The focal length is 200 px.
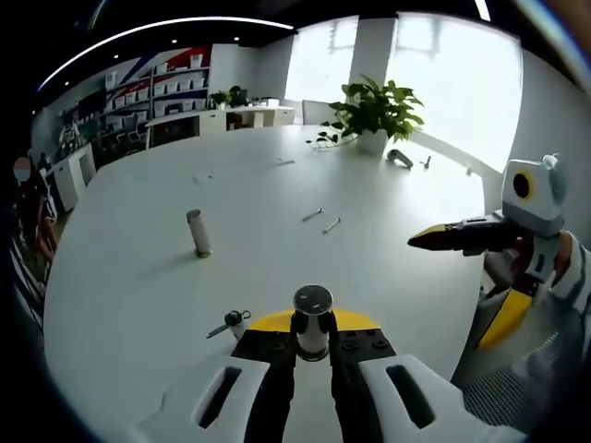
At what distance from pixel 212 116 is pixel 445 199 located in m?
2.83

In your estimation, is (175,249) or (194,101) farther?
(194,101)

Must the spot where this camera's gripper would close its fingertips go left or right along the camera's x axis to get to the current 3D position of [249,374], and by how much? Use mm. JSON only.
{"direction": "left", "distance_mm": 24}

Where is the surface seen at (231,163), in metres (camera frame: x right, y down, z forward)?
(-0.223, -0.177, 0.507)

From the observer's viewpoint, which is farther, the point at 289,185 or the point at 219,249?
the point at 289,185

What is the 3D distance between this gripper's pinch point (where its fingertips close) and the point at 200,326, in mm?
134

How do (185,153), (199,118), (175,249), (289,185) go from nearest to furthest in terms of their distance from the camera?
(175,249)
(289,185)
(185,153)
(199,118)

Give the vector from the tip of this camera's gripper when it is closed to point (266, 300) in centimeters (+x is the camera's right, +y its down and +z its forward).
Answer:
(-5.2, 2.5, 8.8)

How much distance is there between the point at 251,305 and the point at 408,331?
18.4 centimetres

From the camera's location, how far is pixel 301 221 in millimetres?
329

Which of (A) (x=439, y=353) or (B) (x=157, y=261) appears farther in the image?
(B) (x=157, y=261)

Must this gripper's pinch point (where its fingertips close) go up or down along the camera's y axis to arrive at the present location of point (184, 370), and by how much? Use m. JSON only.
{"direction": "down", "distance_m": 0.079}

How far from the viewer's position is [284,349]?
7.0 centimetres

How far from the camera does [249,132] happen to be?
2.894 feet

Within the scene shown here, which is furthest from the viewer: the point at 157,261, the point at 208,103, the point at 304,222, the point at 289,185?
the point at 208,103

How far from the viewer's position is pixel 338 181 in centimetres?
48.8

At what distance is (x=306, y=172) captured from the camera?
1.680 ft

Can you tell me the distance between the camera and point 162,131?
3.17 m

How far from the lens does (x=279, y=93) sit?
3.73m

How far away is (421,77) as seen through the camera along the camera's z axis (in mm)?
1602

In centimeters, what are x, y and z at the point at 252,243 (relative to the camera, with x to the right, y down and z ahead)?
(-8.2, 2.5, 27.3)

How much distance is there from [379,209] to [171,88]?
5208 millimetres

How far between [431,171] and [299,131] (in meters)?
0.73

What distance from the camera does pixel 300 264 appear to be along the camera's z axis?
25.5 centimetres

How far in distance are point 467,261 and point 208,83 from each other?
215.15 inches

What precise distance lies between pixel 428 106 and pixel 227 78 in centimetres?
469.8

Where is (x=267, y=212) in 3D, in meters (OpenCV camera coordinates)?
(-0.074, -0.023, 0.337)
